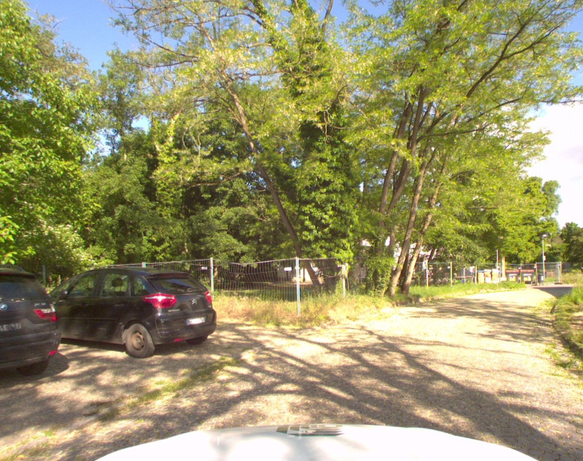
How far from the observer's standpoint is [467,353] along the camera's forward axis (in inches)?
288

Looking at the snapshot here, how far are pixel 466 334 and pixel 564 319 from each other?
4.64 meters

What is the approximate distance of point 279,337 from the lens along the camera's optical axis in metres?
9.64

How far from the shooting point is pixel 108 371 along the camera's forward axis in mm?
6421

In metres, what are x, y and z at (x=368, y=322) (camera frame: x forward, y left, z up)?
(12.12, -2.36, -2.79)

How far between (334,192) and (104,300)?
30.7 feet

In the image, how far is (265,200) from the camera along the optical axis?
109 ft

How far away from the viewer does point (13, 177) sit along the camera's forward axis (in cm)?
1321

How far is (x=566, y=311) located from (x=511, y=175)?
12.6 m

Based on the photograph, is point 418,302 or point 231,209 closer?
point 418,302

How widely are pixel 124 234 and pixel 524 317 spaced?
28.7 m

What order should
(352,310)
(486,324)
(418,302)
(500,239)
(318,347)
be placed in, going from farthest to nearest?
(500,239) > (418,302) > (352,310) > (486,324) > (318,347)

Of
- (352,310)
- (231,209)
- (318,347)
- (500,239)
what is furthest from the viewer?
(500,239)

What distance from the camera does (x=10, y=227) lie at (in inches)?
560

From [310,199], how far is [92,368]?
9789 mm

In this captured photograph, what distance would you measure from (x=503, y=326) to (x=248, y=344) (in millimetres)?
7202

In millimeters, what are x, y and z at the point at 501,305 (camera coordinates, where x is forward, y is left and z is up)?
(16962, -9093, -3219)

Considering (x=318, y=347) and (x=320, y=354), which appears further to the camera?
(x=318, y=347)

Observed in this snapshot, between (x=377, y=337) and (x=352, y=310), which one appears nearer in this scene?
(x=377, y=337)

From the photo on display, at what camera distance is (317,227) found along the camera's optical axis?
15333 millimetres

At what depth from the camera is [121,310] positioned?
25.2ft

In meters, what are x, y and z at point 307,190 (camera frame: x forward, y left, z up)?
(15.14, -0.59, 1.41)

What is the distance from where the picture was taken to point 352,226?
15.4 metres
